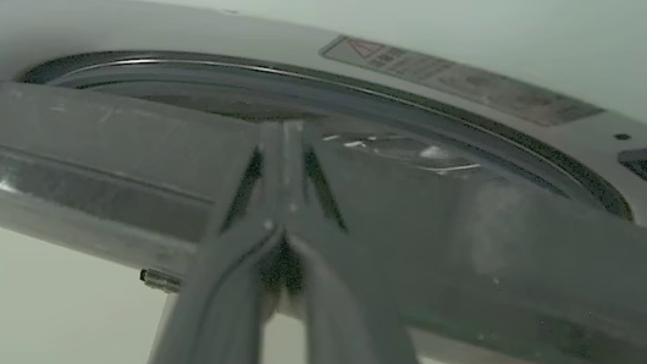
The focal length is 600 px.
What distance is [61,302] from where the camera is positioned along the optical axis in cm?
51.8

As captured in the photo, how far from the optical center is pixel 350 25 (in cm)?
14.2

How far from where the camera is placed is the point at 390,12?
13.5cm

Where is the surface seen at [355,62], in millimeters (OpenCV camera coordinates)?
(8, -32, 159)

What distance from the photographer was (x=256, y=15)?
0.480ft

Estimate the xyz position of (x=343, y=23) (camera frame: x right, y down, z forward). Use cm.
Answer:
(0.4, -3.8, 14.3)

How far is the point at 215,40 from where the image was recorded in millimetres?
163

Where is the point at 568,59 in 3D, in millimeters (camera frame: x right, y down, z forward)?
(56, -29, 141)

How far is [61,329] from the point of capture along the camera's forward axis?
1.698 ft

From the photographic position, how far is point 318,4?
13.6cm

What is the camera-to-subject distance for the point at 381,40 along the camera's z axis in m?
0.147

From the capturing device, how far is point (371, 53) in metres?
0.153
